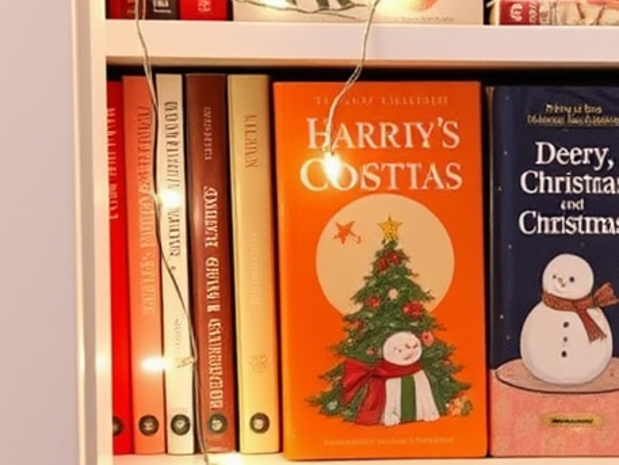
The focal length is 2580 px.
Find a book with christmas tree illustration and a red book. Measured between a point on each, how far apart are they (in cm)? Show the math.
Book with christmas tree illustration: pixel (382, 270), depth ≈ 149.0 cm
Red book: pixel (117, 275), depth ≈ 148.6 cm
Gap across the image ≈ 15.3 cm
Depth gap = 149.0 - 148.6 = 0.4 cm
Straight-line distance = sqrt(gap across the image^2 + depth gap^2) = sqrt(15.3^2 + 0.4^2) = 15.3 cm
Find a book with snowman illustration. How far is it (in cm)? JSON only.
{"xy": [573, 270], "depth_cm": 150.2}
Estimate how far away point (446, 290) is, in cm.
149.7
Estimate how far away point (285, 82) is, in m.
1.502
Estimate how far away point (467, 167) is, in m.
1.497
